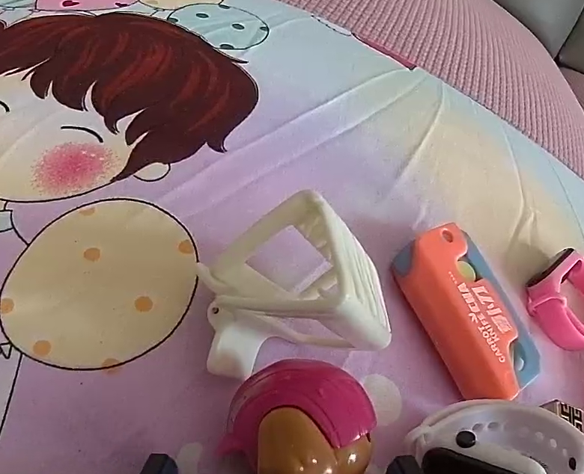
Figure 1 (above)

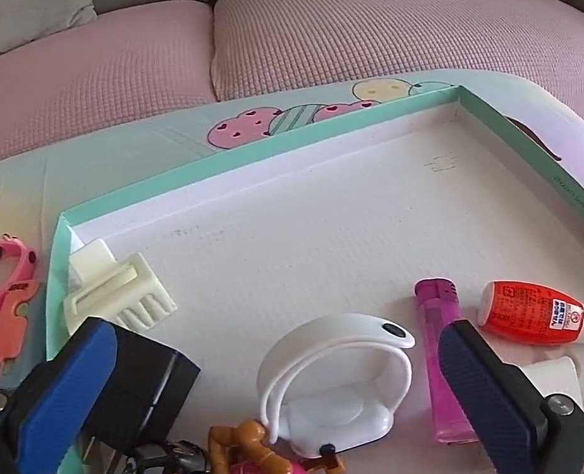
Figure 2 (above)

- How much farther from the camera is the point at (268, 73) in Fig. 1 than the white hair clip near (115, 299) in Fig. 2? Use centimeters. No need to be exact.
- 7 cm.
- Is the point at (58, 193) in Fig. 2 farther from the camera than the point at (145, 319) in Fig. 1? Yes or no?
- Yes.
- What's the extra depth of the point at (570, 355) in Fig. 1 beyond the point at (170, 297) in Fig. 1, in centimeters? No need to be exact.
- Approximately 5 cm.
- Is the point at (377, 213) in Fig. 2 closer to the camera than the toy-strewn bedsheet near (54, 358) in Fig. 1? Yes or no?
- No.
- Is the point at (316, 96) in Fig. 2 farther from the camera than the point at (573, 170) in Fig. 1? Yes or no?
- No.
